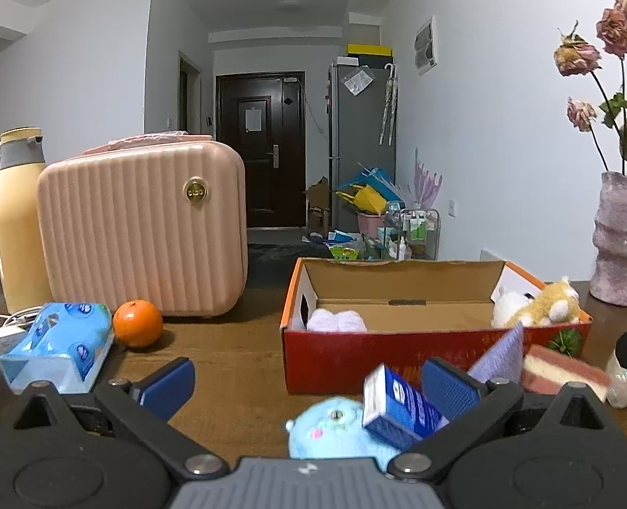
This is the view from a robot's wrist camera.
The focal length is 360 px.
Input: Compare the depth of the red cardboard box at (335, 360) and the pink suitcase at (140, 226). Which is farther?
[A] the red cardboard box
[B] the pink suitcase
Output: [B] the pink suitcase
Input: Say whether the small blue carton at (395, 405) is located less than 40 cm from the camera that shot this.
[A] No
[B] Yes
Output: [B] Yes
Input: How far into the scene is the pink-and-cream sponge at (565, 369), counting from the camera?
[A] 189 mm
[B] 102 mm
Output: [A] 189 mm
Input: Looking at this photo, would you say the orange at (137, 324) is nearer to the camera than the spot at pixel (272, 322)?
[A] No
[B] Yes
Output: [B] Yes
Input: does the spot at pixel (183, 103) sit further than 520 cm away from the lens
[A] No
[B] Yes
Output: [A] No
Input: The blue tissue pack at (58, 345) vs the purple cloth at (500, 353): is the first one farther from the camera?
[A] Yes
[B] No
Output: [A] Yes
